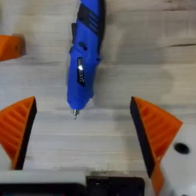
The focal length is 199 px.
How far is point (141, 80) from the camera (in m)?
0.377
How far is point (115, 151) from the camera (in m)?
0.421
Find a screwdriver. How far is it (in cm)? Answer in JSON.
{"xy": [83, 60], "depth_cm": 33.3}
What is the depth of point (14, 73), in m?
0.389
